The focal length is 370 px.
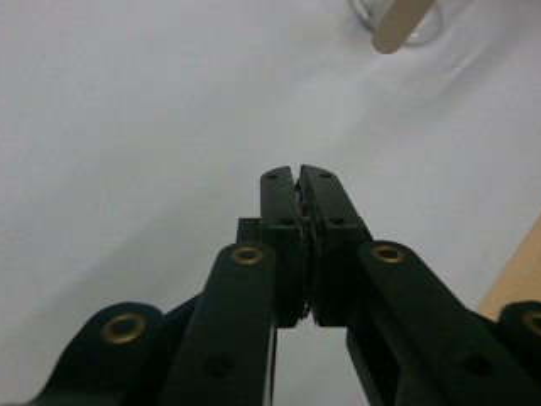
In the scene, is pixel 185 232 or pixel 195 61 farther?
pixel 195 61

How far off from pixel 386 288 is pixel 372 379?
0.73 inches

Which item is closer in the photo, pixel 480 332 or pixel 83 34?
pixel 480 332

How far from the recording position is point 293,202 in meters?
0.098

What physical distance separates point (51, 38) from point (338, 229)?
19.9cm

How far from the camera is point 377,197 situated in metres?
0.209

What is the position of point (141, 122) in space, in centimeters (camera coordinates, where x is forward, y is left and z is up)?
(19.2, 6.8, 4.2)

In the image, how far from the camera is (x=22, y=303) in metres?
0.155

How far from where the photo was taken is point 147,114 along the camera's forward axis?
0.638 feet

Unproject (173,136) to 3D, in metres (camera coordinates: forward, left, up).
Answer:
(0.194, 0.051, 0.035)

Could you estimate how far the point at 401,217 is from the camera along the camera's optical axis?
20.9 cm

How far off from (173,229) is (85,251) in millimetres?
40

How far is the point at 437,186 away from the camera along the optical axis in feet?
0.723

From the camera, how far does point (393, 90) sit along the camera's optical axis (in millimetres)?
236

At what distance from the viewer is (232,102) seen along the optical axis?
0.682 ft

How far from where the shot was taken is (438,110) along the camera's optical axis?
24.0cm

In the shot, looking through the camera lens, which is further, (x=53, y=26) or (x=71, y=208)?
(x=53, y=26)

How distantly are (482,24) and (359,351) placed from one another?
297 mm

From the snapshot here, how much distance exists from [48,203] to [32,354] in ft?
0.215

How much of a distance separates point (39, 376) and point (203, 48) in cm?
18.3

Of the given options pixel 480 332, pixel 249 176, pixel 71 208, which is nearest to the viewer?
pixel 480 332

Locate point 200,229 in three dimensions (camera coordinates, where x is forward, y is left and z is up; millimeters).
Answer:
(181, 35, -13)

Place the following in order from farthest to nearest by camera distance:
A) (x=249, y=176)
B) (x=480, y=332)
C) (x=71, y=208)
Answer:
1. (x=249, y=176)
2. (x=71, y=208)
3. (x=480, y=332)
